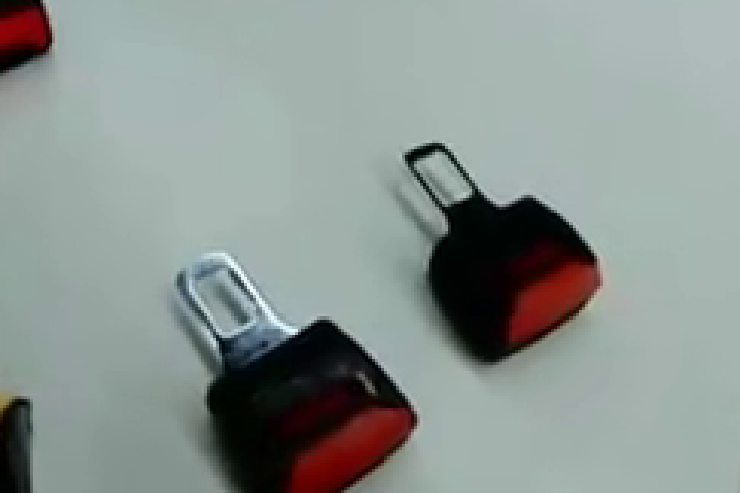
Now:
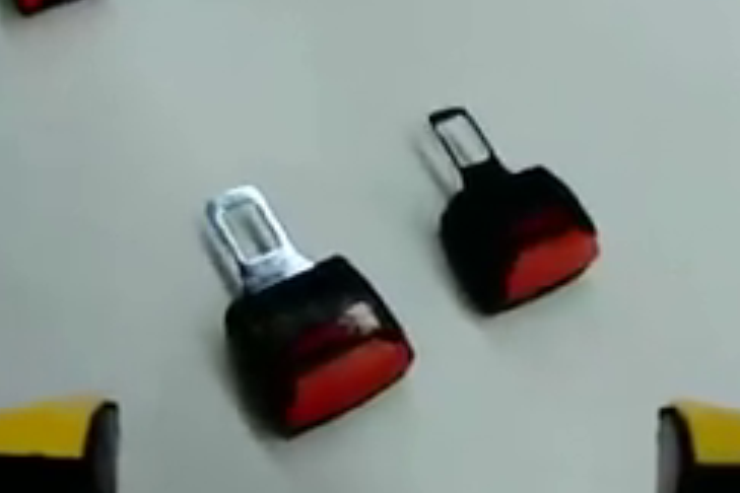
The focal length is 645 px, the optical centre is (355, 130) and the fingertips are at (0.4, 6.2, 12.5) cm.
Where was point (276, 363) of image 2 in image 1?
[268, 441]
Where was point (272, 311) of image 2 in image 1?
[258, 387]
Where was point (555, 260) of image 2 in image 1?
[556, 296]
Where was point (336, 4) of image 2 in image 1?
[293, 46]
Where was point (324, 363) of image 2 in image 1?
[320, 437]
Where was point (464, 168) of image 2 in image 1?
[447, 208]
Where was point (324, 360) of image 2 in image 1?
[320, 434]
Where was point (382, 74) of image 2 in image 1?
[349, 115]
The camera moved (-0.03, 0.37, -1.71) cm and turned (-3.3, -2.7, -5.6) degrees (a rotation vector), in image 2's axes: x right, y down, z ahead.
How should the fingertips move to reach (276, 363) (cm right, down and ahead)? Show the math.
Match in image 1: (268, 441)
Lens distortion: too large to triangulate
Depth ≈ 18.6 cm
Right of the camera ≈ -2.4 cm
Down from the camera ≈ 7.1 cm
From the fingertips = (right, down, depth) − fingertips = (-2.4, 7.1, 18.6) − (0.4, 6.2, 12.5) = (-2.8, 0.9, 6.1) cm
Between the fingers? no
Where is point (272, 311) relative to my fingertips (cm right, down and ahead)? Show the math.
Match in image 1: (258, 387)
Lens distortion: too large to triangulate
Depth ≈ 19.6 cm
Right of the camera ≈ -2.6 cm
Down from the camera ≈ 5.7 cm
From the fingertips = (right, down, depth) − fingertips = (-2.6, 5.7, 19.6) − (0.4, 6.2, 12.5) = (-3.0, -0.5, 7.1) cm
Between the fingers? no
